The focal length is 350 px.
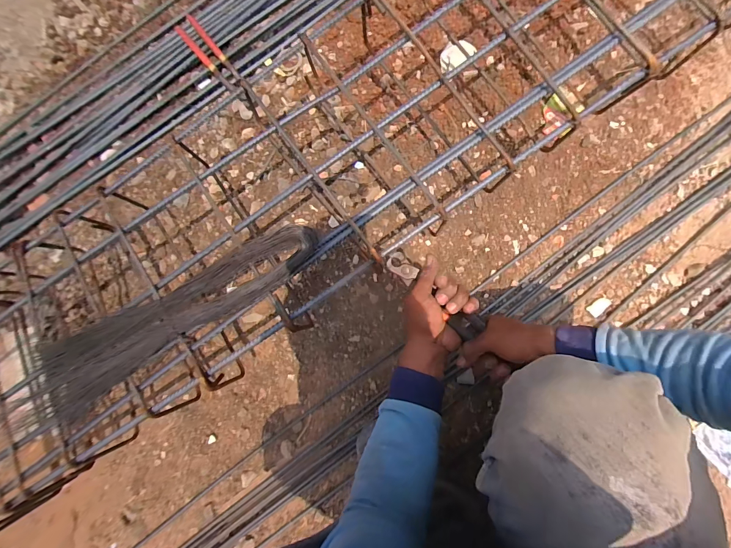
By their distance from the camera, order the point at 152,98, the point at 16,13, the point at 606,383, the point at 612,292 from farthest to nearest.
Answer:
the point at 16,13 → the point at 152,98 → the point at 612,292 → the point at 606,383

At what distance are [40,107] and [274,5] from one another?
1.961ft

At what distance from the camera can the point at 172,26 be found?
0.761 m

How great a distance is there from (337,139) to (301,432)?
0.567 meters

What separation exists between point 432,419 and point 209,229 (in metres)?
0.555

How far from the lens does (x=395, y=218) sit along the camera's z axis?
669 mm

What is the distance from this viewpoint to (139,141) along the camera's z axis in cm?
73.7

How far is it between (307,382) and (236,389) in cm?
13.7

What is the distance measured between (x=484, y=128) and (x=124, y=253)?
0.750 metres

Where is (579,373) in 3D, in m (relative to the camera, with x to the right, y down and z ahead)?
(0.154, 0.072, 0.252)

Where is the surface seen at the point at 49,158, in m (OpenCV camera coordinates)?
(-0.694, -0.253, 0.764)

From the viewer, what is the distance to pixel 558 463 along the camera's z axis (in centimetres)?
21.0

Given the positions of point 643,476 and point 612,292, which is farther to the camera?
point 612,292

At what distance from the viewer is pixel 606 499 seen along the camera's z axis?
0.198 meters

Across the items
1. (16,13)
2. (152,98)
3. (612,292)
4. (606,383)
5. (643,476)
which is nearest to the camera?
(643,476)

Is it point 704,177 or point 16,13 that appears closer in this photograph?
point 704,177

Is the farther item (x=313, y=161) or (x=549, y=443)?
(x=313, y=161)

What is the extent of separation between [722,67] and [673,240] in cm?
34.2

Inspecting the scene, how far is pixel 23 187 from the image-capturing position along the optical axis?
817 millimetres

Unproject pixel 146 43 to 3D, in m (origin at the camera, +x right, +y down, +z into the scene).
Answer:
(-0.483, -0.509, 0.770)

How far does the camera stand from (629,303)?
2.032ft

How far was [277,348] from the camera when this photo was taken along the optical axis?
2.209ft

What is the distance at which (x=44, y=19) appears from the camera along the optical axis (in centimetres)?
83.7
